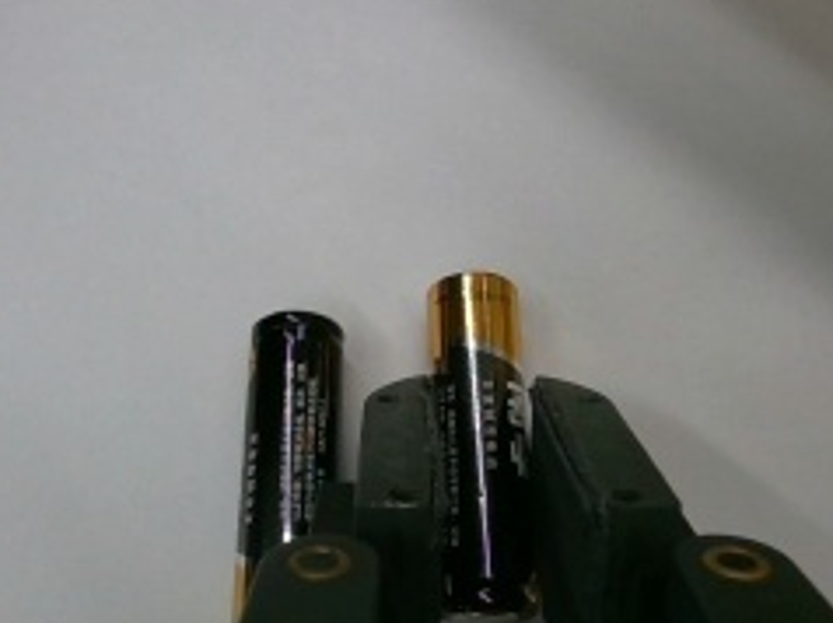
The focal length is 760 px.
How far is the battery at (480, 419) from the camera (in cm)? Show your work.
Physical span ≈ 4.0 cm
Opposite edges: (471, 273), (493, 616)
Span in the image = √((493 - 471)² + (616 - 273)²) = 344 px
Distance = focal length × physical span / span in the image = 760 × 4.0 / 344 = 8.8 cm
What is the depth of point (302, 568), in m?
0.07
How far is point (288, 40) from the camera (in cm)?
14.7
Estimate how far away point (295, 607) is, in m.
0.06
